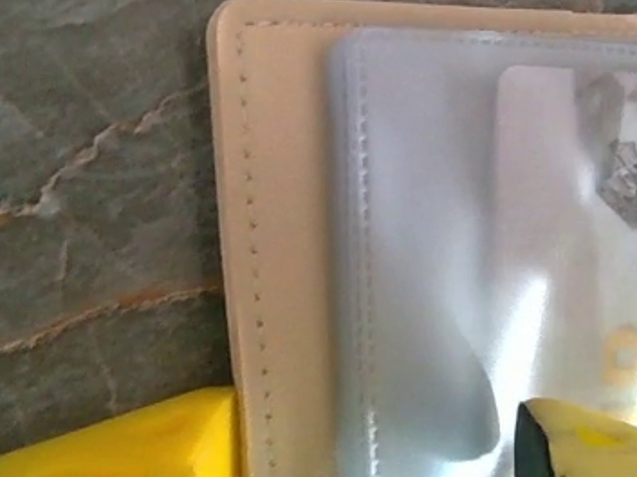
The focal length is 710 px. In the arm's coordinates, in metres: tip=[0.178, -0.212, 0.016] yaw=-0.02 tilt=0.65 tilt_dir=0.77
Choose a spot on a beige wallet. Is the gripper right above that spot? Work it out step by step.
Beige wallet: pixel (267, 44)
Where the gripper would land: (380, 437)
Offset right in the image: about -0.014 m
Offset up in the image: about 0.052 m
Image right, in the arm's axes = (cos(yaw), sin(yaw)) = (cos(-0.02), sin(-0.02)) = (1.000, -0.020)
Image up, in the arm's axes = (-sin(yaw), cos(yaw)) = (0.020, 1.000)
Move = offset right * image right + offset up * image up = -0.014 * (1.000, -0.020) + 0.052 * (0.020, 1.000) = (-0.013, 0.052) m
Target = tip + move = (0.178, -0.212) + (-0.013, 0.052) = (0.165, -0.160) m
Length of the move = sqrt((-0.013)^2 + 0.052^2) = 0.054 m
Lined up (within 0.02 m)? 0.054 >= 0.02, so no
